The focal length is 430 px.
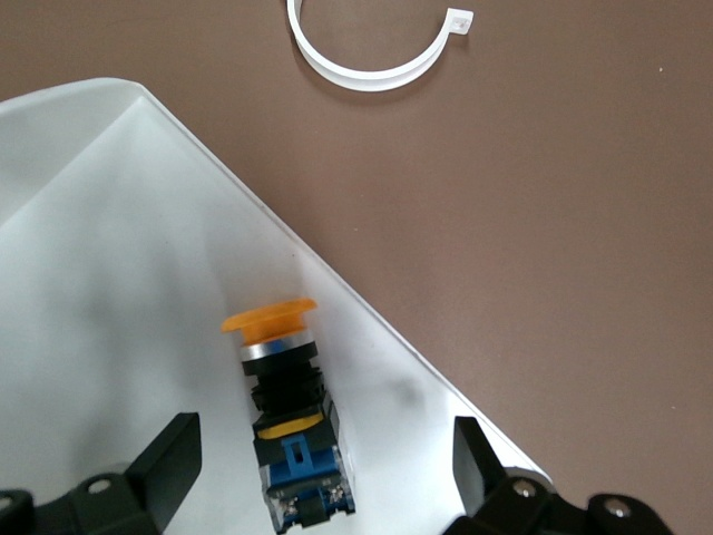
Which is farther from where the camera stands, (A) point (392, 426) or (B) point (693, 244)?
(B) point (693, 244)

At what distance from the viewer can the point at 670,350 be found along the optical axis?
401 mm

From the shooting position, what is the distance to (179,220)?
0.678 feet

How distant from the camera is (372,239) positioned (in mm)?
415

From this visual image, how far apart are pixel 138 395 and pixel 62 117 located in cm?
12.4

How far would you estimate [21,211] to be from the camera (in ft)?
0.63

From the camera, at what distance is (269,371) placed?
0.16 m

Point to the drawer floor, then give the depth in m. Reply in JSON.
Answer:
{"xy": [111, 279], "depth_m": 0.198}

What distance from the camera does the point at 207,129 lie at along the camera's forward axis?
42.9 centimetres

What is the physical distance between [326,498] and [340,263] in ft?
0.90

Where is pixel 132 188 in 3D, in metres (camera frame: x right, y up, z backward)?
(-0.108, 0.038, -0.203)

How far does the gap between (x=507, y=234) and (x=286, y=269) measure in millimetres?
271

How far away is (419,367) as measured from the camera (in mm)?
206

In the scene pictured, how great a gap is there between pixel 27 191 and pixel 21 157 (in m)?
0.02

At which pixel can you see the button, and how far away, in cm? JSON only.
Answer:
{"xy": [287, 412], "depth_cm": 15.4}

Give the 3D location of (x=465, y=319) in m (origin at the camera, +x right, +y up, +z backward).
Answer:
(0.100, -0.047, -0.406)

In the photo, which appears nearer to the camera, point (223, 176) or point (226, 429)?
point (226, 429)

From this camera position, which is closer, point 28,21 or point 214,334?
point 214,334

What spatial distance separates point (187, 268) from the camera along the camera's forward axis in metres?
0.20
